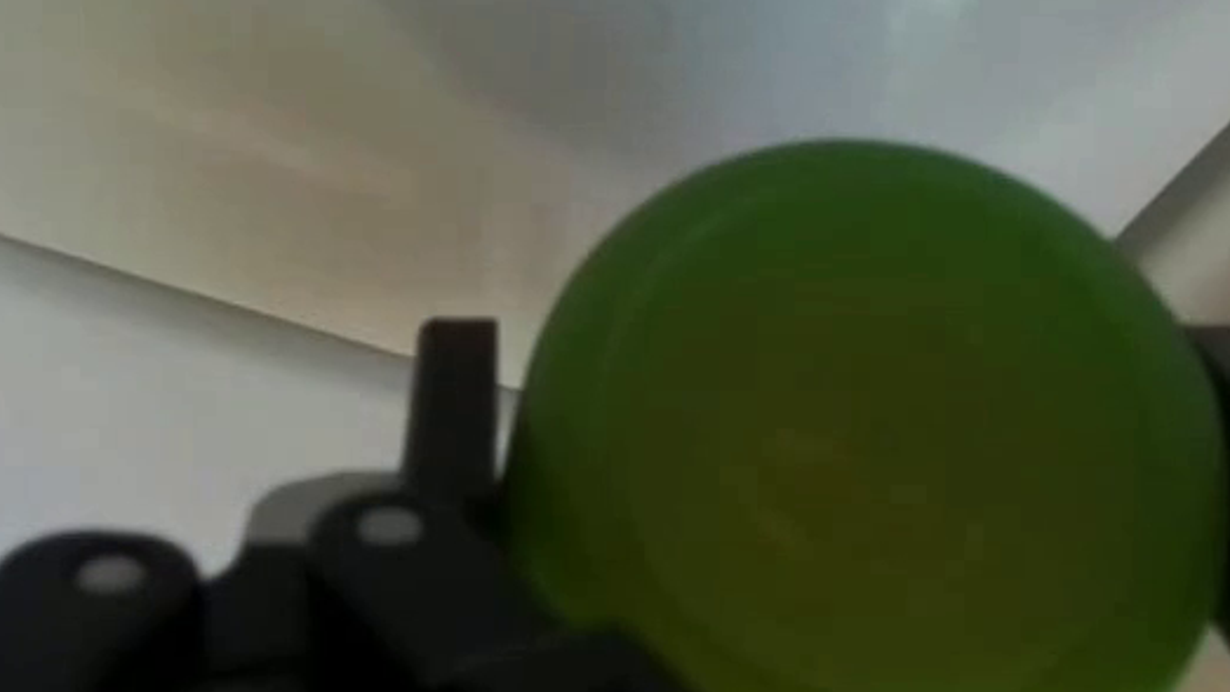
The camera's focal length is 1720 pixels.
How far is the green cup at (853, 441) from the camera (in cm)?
13.9
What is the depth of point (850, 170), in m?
0.155
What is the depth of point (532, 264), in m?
0.248
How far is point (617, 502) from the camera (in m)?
0.140
